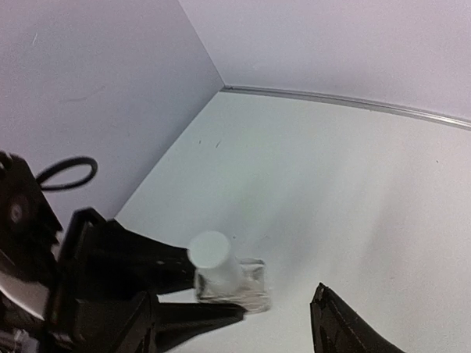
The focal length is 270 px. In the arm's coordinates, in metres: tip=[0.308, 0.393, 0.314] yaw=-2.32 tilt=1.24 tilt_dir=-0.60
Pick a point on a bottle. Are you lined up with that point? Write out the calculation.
Bottle: at (223, 279)
Spot straight below the gripper: (328, 342)
Gap right in the picture ≈ -0.008 m
Gap up in the picture ≈ 0.010 m
Picture right, in the arm's axes = (cos(yaw), sin(yaw)) = (cos(-2.32), sin(-2.32)) = (-0.681, -0.732)
Picture up, in the arm's axes = (-sin(yaw), cos(yaw)) = (0.732, -0.681)
Move = gap right * picture right + gap up * picture up = -0.008 * (-0.681, -0.732) + 0.010 * (0.732, -0.681) = (0.013, -0.001) m
Goal = tip + move = (0.308, 0.393) + (0.013, -0.001) = (0.321, 0.392) m
Length of the move = sqrt(0.013^2 + (-0.001)^2) = 0.013 m
Lined up (within 0.02 m)? 0.013 < 0.02, so yes
